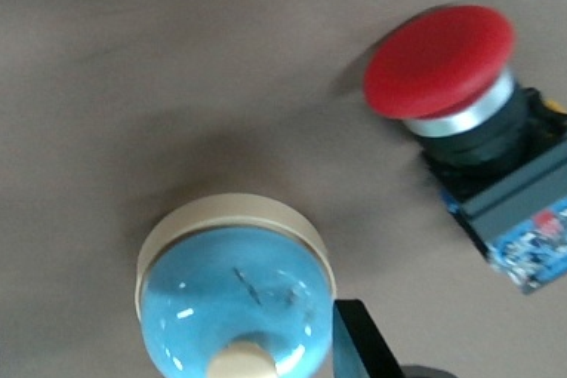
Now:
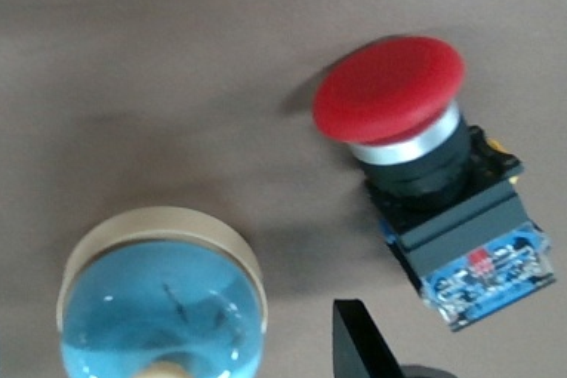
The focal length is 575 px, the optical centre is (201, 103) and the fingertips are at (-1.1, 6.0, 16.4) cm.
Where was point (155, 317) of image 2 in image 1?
[228, 301]
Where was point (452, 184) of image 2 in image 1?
[511, 149]
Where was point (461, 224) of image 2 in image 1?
[523, 188]
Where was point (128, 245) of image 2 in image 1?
[195, 234]
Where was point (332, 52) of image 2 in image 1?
[378, 29]
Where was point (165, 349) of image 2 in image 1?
[240, 329]
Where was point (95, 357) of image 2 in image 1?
[175, 341]
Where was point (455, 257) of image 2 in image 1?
[520, 221]
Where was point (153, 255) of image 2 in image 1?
[220, 242]
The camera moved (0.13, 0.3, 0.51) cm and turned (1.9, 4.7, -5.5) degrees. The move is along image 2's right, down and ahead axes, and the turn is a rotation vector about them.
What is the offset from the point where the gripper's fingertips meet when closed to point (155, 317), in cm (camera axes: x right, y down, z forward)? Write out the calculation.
Match in image 1: (228, 301)
Lens distortion: small
Corrected for the turn = (228, 301) rotated by (-1.9, -4.7, 5.5) degrees = (161, 322)
Parallax in x = 161 - 155 = 6 px, too small to triangulate
Estimated depth ≈ 15.1 cm
Right of the camera = (x - centre x) * depth / focal length = (155 - 201) * 15.1 / 575 = -1.2 cm
Down from the camera = (y - centre y) * depth / focal length = (317 - 103) * 15.1 / 575 = 5.6 cm
Offset = (right, down, depth) - fingertips = (-1.2, 5.6, 15.1) - (-1.1, 6.0, 16.4) = (-0.1, -0.4, -1.3) cm
Is that point where the fingertips would close? yes
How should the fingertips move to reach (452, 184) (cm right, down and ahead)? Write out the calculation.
Match in image 1: (511, 149)
Lens distortion: small
Corrected for the turn = (511, 149) rotated by (-1.9, -4.7, 5.5) degrees = (447, 192)
Parallax in y = 192 - 184 = 8 px, too small to triangulate
Estimated depth ≈ 14.5 cm
Right of the camera = (x - centre x) * depth / focal length = (452 - 201) * 14.5 / 575 = 6.3 cm
Down from the camera = (y - centre y) * depth / focal length = (184 - 103) * 14.5 / 575 = 2.0 cm
Offset = (right, down, depth) - fingertips = (6.3, 2.0, 14.5) - (-1.1, 6.0, 16.4) = (7.4, -4.0, -1.9) cm
Is that point where the fingertips would close? no
